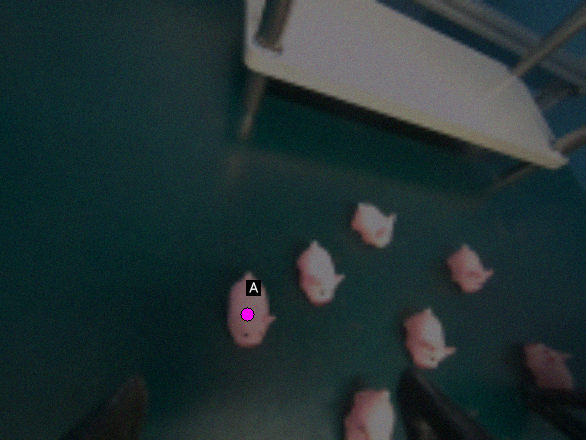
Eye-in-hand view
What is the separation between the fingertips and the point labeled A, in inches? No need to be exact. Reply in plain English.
3 in in a straight line.
